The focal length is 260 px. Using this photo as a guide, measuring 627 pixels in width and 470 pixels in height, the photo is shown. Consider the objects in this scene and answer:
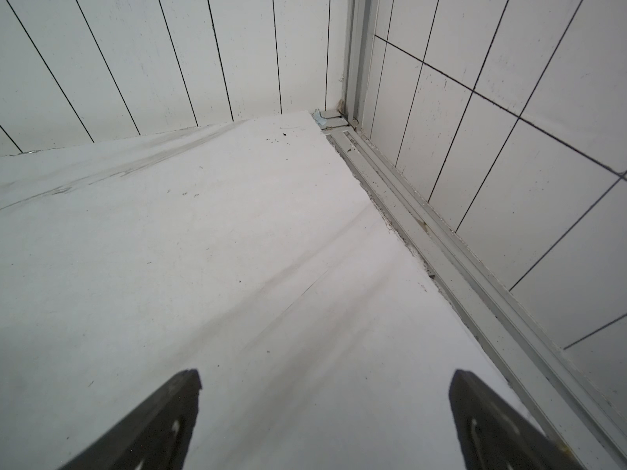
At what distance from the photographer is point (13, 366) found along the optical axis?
17.7 cm

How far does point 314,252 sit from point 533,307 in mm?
216

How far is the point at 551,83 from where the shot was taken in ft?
0.653

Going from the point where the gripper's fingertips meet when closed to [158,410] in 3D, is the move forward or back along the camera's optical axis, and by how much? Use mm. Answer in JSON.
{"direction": "back", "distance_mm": 19}

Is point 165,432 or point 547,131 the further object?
point 547,131

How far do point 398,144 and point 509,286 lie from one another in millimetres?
220

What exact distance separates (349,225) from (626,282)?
215mm

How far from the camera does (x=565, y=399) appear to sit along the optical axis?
0.167 m

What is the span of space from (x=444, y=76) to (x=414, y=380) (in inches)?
11.59

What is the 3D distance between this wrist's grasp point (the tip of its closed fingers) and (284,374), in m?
0.088

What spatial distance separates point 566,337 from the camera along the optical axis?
221 millimetres

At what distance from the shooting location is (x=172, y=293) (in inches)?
8.32

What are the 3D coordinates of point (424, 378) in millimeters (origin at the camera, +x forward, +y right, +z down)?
(170, 74, 89)

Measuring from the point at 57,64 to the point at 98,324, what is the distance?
29.8cm

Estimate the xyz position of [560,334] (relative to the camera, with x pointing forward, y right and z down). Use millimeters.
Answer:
(225, 221, 83)

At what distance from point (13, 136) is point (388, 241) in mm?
462

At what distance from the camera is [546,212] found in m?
0.223

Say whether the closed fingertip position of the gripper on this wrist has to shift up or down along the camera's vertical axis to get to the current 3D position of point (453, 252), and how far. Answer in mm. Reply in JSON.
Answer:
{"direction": "up", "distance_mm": 35}

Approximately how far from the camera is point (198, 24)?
1.067 feet

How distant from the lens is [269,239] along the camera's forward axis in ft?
0.816

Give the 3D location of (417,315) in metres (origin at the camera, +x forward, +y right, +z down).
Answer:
(0.201, 0.081, 0.058)

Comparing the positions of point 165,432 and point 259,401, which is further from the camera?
point 259,401

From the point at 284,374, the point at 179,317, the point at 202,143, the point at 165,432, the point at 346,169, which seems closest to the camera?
the point at 165,432

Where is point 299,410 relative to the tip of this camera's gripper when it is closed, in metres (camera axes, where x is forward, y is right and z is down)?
(0.064, -0.013, 0.048)

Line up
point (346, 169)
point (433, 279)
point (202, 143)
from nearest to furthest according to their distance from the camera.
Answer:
point (433, 279) → point (346, 169) → point (202, 143)

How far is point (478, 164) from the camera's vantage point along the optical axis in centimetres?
27.5
